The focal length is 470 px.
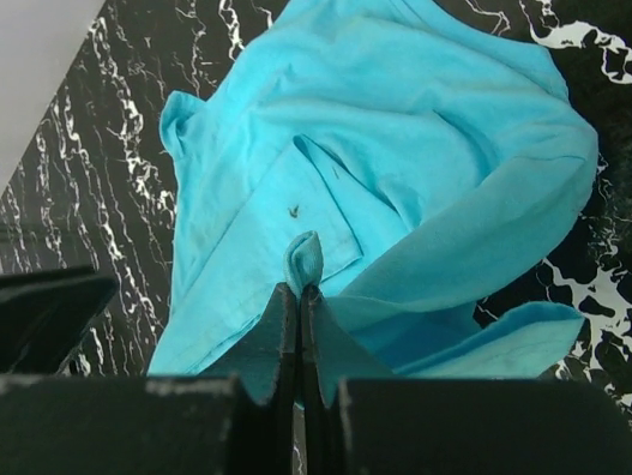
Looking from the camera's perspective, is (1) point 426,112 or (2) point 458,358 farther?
(1) point 426,112

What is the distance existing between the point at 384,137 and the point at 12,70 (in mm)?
612

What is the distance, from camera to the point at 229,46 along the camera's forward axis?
0.467 m

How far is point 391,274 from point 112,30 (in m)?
0.588

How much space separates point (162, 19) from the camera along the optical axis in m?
0.544

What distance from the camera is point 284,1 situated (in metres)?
0.421

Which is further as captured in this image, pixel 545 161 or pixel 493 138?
pixel 493 138

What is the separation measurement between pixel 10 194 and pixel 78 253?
0.303m

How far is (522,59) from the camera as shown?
28.5 centimetres

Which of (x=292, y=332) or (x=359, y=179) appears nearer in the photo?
(x=292, y=332)

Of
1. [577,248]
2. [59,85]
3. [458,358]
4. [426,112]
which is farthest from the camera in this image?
[59,85]

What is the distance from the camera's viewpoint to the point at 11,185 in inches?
33.68

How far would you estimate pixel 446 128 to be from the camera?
30.1cm

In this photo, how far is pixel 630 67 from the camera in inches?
10.15

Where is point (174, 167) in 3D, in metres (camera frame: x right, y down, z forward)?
(-0.148, -0.073, 0.489)

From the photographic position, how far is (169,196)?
0.532m

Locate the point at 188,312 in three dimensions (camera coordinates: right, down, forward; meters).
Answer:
(-0.133, 0.079, 0.489)

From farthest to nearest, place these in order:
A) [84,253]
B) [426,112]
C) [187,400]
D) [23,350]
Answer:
[84,253] > [426,112] > [23,350] > [187,400]

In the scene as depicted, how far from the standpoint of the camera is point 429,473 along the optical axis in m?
0.030

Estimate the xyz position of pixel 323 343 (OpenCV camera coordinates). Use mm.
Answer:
(1, 22, 96)

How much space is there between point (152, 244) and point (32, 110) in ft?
1.285

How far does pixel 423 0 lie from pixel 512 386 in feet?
1.148

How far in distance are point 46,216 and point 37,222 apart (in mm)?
36
